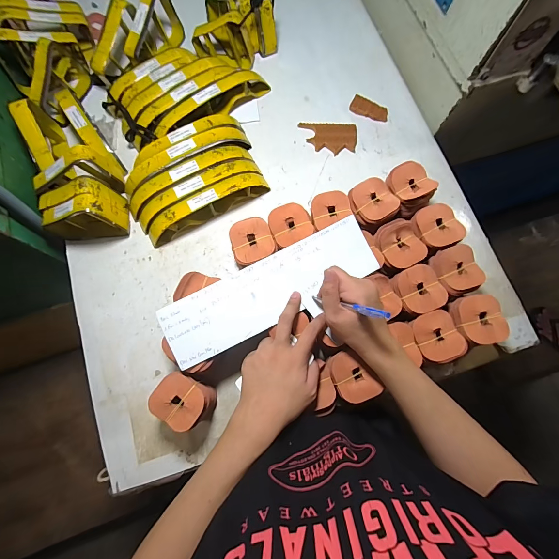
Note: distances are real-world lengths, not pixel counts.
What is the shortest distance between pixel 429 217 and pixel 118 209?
1.686 ft

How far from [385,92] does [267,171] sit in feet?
1.00

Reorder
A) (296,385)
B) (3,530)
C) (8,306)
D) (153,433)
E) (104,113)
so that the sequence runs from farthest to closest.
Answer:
(3,530) → (8,306) → (104,113) → (153,433) → (296,385)

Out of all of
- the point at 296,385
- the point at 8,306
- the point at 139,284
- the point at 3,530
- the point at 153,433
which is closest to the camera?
the point at 296,385

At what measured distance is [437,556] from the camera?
20.7 cm

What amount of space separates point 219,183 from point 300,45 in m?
0.40

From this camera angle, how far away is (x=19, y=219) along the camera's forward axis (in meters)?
0.48

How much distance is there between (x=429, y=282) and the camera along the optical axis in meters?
0.47

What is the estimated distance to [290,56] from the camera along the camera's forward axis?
2.177ft

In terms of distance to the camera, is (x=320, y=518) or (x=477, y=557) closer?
(x=477, y=557)

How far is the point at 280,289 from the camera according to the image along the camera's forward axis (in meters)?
0.46

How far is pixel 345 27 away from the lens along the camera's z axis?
27.40 inches

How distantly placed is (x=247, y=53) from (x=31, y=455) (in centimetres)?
148.3

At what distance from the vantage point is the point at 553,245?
1.44 metres

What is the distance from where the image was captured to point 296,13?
0.70 meters

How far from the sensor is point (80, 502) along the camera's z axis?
1.11m

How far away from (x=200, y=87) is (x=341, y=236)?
385mm

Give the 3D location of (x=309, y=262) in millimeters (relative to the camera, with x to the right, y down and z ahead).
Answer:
(45, -26, 465)

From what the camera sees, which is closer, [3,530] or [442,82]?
[442,82]

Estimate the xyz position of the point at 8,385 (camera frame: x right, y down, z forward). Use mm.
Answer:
(-1022, 402, 1171)

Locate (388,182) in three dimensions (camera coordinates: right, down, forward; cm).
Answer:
(18.0, -15.9, 51.0)

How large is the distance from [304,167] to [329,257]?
0.758 ft

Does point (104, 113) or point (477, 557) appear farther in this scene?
point (104, 113)
